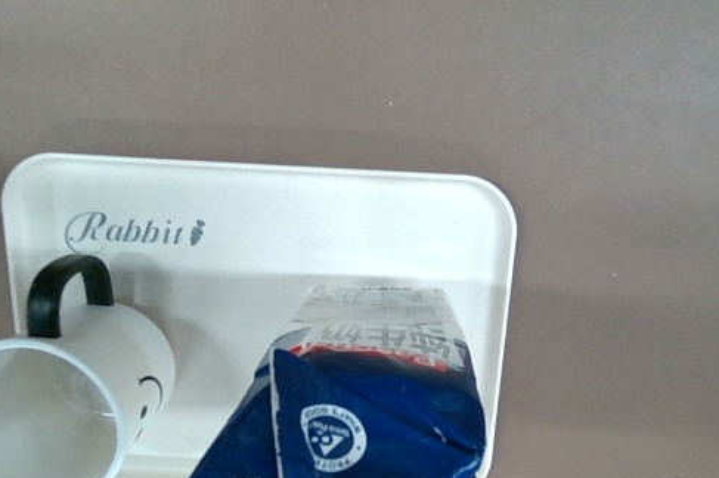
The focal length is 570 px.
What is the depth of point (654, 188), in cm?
34.8
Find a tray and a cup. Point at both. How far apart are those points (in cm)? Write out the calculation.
Tray: at (214, 248), depth: about 35.3 cm
Cup: at (42, 410), depth: about 33.4 cm
Difference across the image: about 13.7 cm
Depth difference = 35.3 - 33.4 = 1.9 cm
Total distance = sqrt(difference across the image^2 + depth difference^2) = sqrt(13.7^2 + 1.9^2) = 13.8 cm
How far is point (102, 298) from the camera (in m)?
0.34
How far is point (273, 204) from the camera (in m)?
0.35
